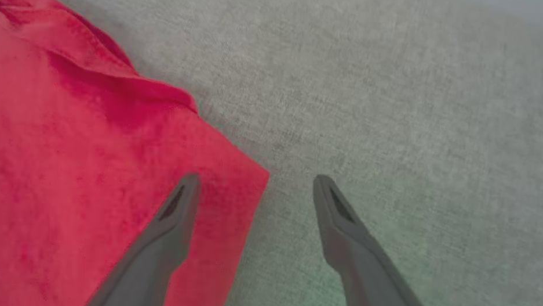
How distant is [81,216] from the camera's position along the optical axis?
0.12 metres

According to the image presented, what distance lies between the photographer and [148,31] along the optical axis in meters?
0.14

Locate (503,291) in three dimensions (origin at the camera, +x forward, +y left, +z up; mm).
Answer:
(129, -98, -58)

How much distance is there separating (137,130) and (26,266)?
0.227ft

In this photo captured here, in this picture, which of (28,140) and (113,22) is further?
(113,22)

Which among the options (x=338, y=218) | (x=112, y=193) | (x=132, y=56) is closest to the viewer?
(x=338, y=218)

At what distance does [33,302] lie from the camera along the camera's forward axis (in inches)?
4.20

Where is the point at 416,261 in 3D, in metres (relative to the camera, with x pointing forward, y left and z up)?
(0.128, -0.061, -0.046)

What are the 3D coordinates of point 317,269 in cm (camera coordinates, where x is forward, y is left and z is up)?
(12.3, -1.9, -4.8)

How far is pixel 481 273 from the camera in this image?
0.13 metres

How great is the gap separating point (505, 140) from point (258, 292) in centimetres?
13.9

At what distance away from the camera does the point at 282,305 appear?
11.9cm

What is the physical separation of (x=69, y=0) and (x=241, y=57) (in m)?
0.10

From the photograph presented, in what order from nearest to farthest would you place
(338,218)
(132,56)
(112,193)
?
(338,218) → (112,193) → (132,56)

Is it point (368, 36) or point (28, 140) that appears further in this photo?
point (368, 36)

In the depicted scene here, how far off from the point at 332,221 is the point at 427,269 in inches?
2.59

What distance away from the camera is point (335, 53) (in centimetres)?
15.1

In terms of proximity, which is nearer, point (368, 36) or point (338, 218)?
point (338, 218)

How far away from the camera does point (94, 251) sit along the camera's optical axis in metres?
0.11

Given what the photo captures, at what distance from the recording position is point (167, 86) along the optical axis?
0.12 metres

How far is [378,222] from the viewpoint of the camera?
130 mm

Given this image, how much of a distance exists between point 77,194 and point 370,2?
181mm

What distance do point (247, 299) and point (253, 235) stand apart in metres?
0.03
